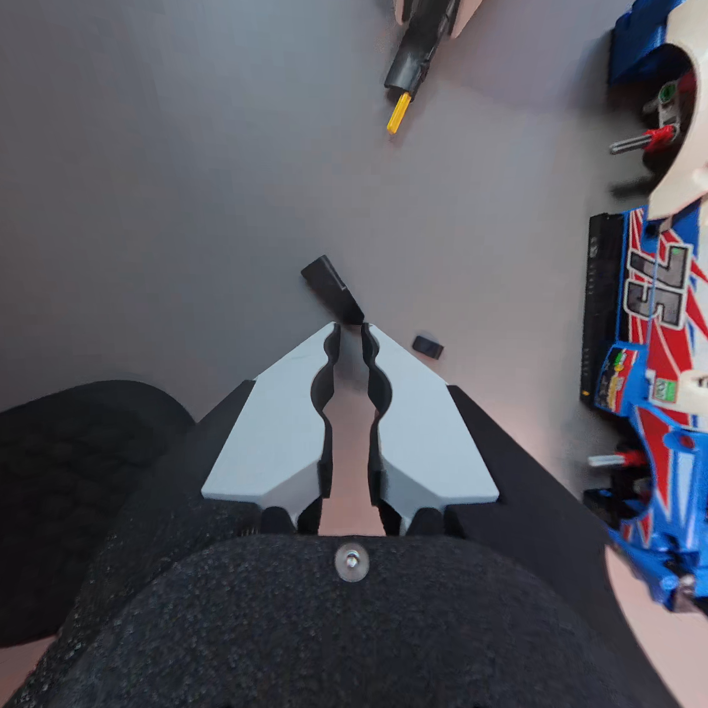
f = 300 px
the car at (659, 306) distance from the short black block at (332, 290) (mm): 145
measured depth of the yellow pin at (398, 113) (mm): 132
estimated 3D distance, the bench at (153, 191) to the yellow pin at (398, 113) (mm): 121
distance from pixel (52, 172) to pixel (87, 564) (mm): 199
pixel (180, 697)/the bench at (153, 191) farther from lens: bench at (153, 191)
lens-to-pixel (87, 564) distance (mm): 157
